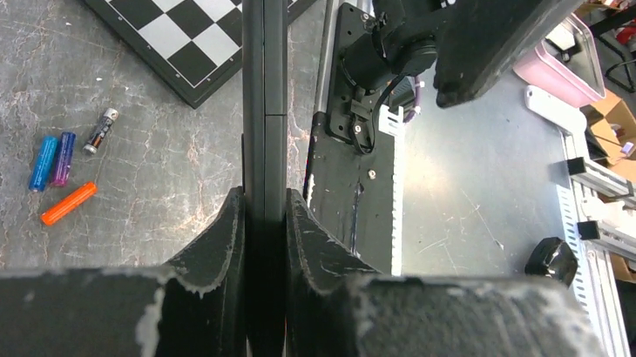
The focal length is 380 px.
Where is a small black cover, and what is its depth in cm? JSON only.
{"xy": [552, 261], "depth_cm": 50.1}
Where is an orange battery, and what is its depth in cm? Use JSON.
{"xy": [83, 193], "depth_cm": 28.8}
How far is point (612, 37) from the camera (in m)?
3.265
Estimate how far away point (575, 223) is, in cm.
60.5
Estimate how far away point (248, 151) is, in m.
0.106
